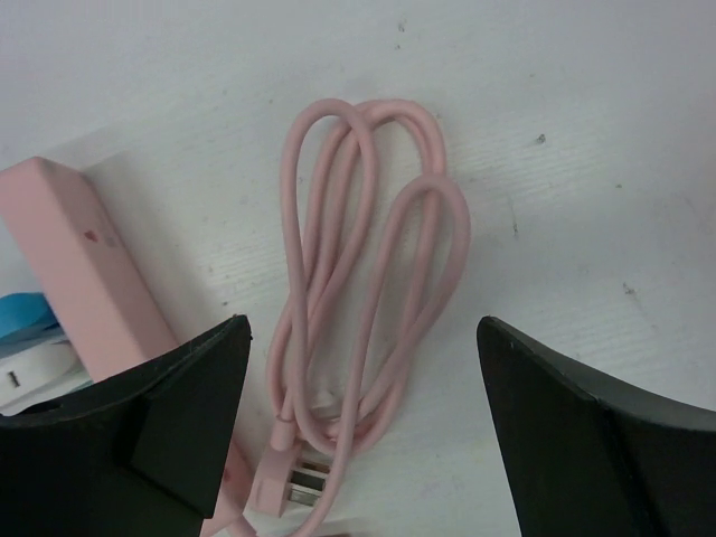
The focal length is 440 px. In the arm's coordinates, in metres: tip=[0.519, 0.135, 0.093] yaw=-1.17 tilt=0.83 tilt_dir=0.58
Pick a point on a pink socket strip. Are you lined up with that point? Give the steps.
Pink socket strip: at (321, 265)
Spot straight below the gripper: (393, 302)
Offset right in the picture ~ -0.034 m
Offset up in the picture ~ 0.019 m
Picture right, in the arm's axes = (cos(yaw), sin(yaw)) = (cos(-1.17), sin(-1.17)) = (0.390, -0.921)
Picture up, in the arm's axes = (-sin(yaw), cos(yaw)) = (0.921, 0.390)
Move = offset right * picture right + offset up * picture up = -0.034 * (0.390, -0.921) + 0.019 * (0.921, 0.390) = (0.004, 0.039) m
Target = tip + move = (0.519, 0.135) + (0.004, 0.039) = (0.523, 0.174) m
Length of the move = sqrt(0.004**2 + 0.039**2) = 0.039 m
Lined up (within 0.02 m)? 0.039 >= 0.02, so no
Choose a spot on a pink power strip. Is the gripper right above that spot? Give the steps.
Pink power strip: at (56, 217)
Spot straight below the gripper: (393, 302)
Offset right in the picture ~ -0.149 m
Offset up in the picture ~ 0.041 m
Picture right, in the arm's axes = (cos(yaw), sin(yaw)) = (cos(-1.17), sin(-1.17)) = (0.390, -0.921)
Picture up, in the arm's axes = (-sin(yaw), cos(yaw)) = (0.921, 0.390)
Move = offset right * picture right + offset up * picture up = -0.149 * (0.390, -0.921) + 0.041 * (0.921, 0.390) = (-0.020, 0.153) m
Target = tip + move = (0.519, 0.135) + (-0.020, 0.153) = (0.499, 0.288) m
Length of the move = sqrt((-0.020)**2 + 0.153**2) = 0.154 m
Lined up (within 0.02 m)? 0.154 >= 0.02, so no
